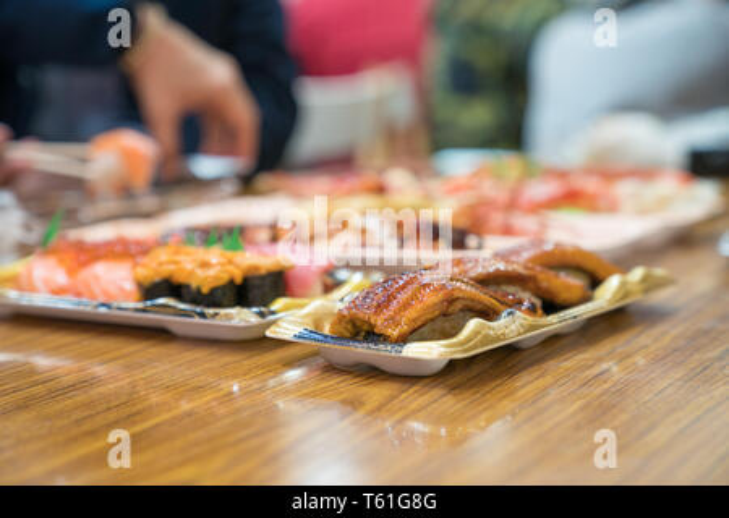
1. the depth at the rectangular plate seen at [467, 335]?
563 millimetres.
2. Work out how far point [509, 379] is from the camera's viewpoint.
570 millimetres.
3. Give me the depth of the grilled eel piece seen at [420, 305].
570 millimetres.
